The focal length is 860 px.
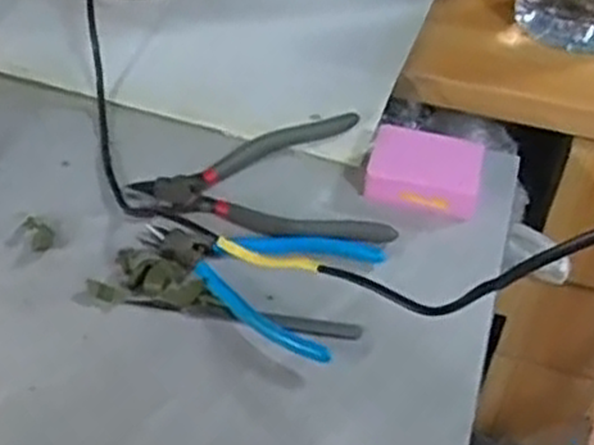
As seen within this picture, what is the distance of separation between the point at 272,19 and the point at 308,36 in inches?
1.42

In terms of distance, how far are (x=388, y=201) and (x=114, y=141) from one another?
20.7 centimetres

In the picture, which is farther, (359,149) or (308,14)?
(308,14)

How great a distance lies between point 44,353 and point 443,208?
27.2cm

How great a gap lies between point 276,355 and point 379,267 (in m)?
0.106

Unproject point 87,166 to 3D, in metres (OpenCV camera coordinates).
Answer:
(-0.150, -0.040, 0.611)

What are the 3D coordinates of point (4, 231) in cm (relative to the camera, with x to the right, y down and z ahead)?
(-19.5, 0.6, 56.6)

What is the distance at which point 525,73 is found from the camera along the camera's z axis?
0.703 metres

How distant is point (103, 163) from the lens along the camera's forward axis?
612 mm

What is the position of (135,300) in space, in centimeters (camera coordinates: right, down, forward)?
(-9.8, 4.7, 52.0)

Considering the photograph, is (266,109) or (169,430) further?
(266,109)

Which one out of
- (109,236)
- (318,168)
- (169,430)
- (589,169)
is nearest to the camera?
(169,430)

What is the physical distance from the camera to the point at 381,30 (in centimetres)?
78.0

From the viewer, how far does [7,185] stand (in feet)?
1.982

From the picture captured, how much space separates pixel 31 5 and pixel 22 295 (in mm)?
324

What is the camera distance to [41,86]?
0.687m

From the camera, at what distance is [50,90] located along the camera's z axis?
2.238 feet

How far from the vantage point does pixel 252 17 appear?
0.761m

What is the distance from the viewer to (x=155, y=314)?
515mm

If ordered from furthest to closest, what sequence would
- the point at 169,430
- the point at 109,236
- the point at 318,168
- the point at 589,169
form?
the point at 589,169 → the point at 318,168 → the point at 109,236 → the point at 169,430

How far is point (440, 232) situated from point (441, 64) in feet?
0.647

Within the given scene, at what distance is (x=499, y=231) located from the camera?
603 millimetres

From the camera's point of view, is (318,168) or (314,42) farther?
(314,42)
